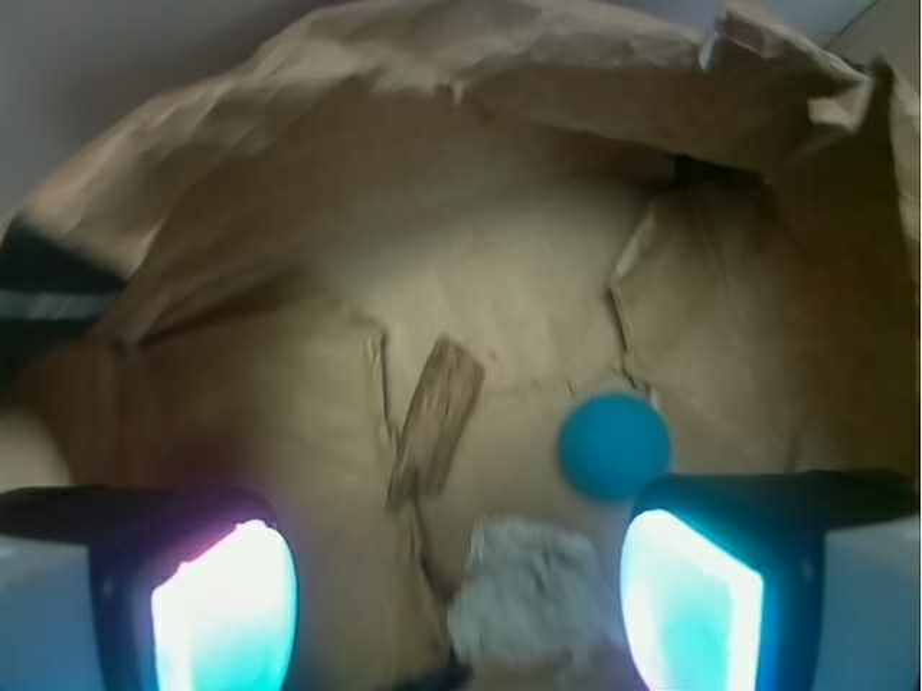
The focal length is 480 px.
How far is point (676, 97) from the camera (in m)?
0.120
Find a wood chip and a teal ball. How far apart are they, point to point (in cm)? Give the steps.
Wood chip: at (434, 419), depth ~ 18.2 cm
Teal ball: at (615, 446), depth ~ 16.8 cm
Gap across the image ~ 6.5 cm
Depth gap = 18.2 - 16.8 = 1.4 cm
Distance = sqrt(gap across the image**2 + depth gap**2) = sqrt(6.5**2 + 1.4**2) = 6.6 cm
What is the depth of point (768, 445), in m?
0.193
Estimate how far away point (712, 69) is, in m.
0.107
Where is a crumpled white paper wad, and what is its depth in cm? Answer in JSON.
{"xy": [532, 595], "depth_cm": 15.6}
